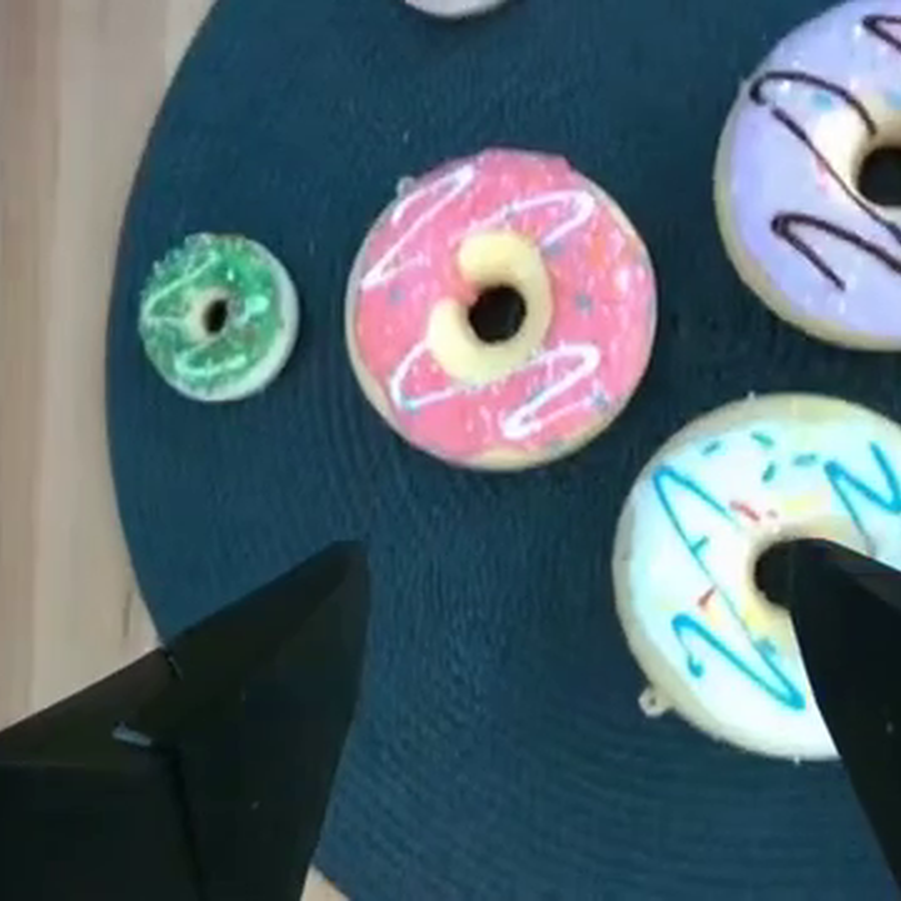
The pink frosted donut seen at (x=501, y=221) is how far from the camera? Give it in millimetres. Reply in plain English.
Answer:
The z-distance from the camera to the pink frosted donut seen at (x=501, y=221) is 202 millimetres.
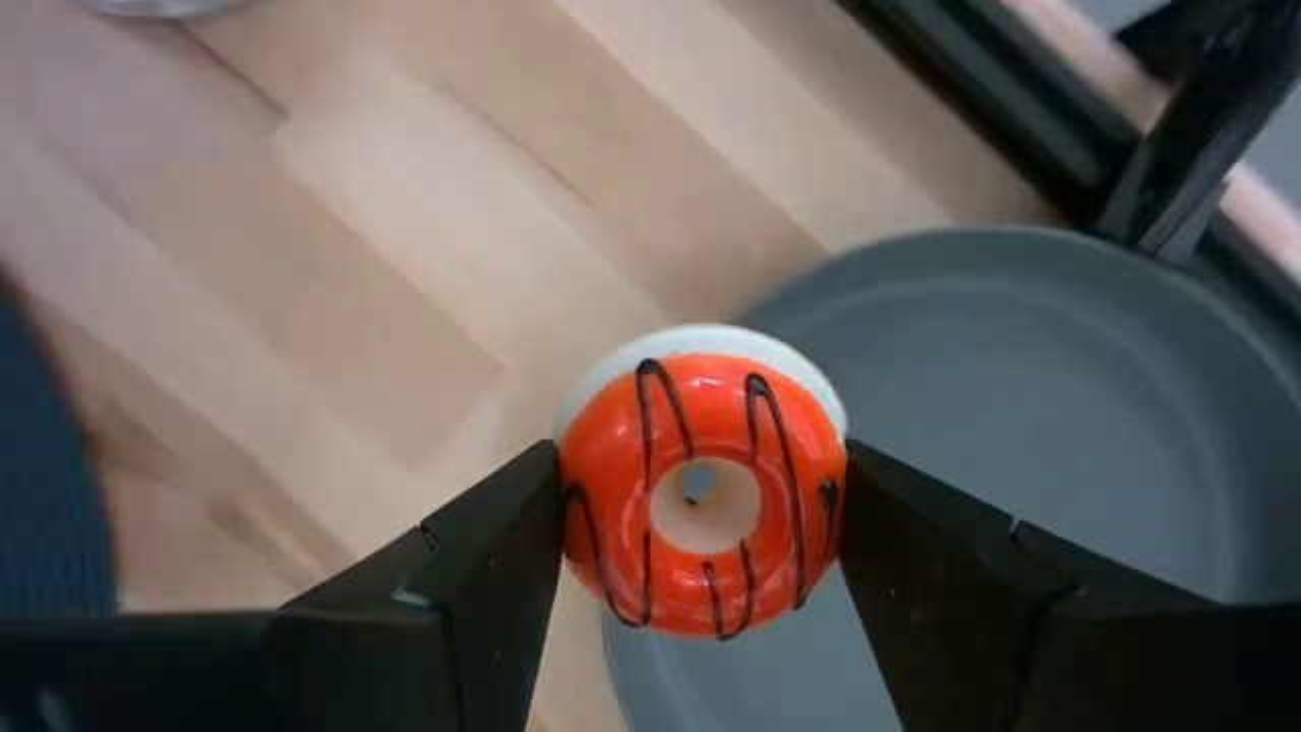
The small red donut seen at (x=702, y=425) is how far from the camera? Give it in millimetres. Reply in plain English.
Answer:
The z-distance from the camera to the small red donut seen at (x=702, y=425) is 92 millimetres.
